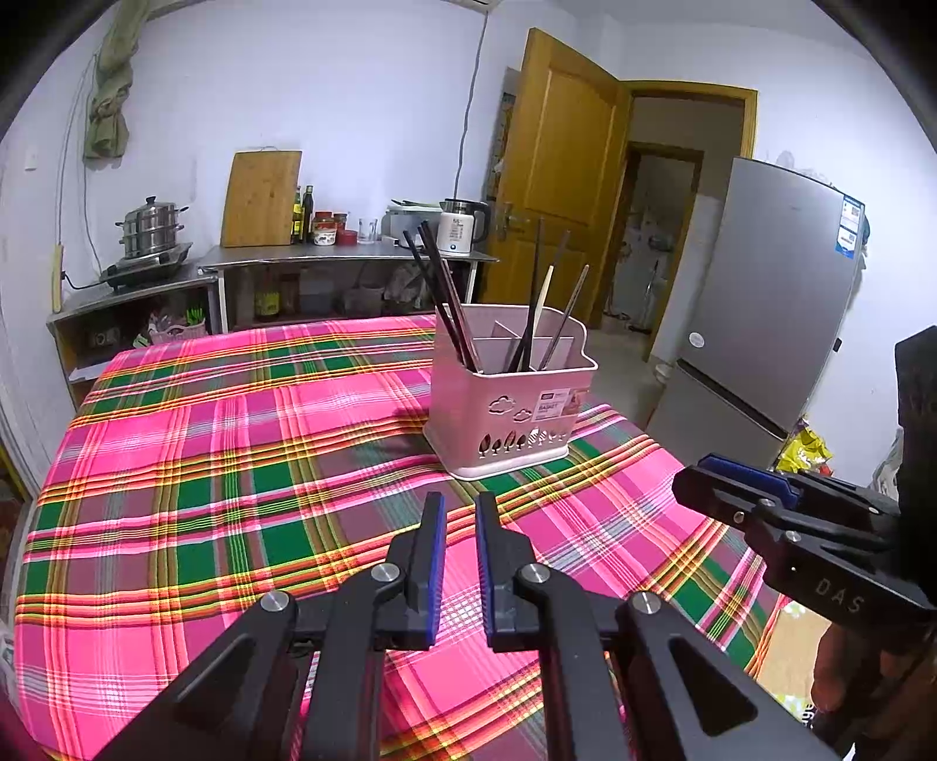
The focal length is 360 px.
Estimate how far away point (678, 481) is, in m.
0.142
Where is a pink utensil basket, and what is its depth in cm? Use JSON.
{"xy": [492, 424], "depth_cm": 31.7}
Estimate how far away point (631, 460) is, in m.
0.399
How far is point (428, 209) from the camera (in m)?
1.383
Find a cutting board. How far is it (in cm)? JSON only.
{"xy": [262, 183], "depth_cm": 112.3}
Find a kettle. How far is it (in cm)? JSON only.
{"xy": [457, 236], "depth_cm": 131.6}
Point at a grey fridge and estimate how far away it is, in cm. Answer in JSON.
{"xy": [762, 302], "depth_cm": 76.5}
